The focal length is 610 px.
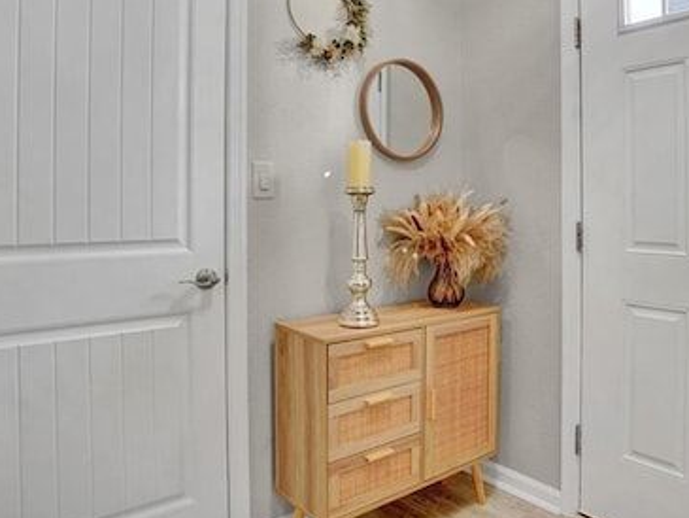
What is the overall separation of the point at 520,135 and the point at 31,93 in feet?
5.29

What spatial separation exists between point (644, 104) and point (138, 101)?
1.56 meters

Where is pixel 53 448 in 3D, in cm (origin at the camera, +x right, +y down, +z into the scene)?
(-77, 50, 178)

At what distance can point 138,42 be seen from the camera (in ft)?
5.85

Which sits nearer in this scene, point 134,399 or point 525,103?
point 134,399

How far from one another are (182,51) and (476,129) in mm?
1192

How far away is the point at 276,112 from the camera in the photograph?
2042 mm

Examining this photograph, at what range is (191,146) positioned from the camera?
1.89 meters

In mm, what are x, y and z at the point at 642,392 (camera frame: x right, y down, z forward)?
(981, 436, 1938)

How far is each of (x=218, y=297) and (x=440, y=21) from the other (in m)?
1.42

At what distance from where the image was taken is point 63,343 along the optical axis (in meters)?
1.76

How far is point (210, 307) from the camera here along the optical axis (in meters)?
1.97

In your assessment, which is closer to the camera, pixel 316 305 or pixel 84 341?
pixel 84 341

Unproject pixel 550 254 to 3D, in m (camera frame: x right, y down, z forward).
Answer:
(0.77, -0.02, 2.19)

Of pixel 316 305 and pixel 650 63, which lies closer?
pixel 650 63

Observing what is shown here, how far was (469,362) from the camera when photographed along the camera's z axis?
2200 mm

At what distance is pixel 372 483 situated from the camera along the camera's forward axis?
6.53 feet

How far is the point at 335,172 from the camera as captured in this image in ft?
7.17

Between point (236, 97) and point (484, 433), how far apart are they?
1480mm

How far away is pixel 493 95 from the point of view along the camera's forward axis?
92.3 inches

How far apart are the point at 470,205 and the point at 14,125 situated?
5.32ft
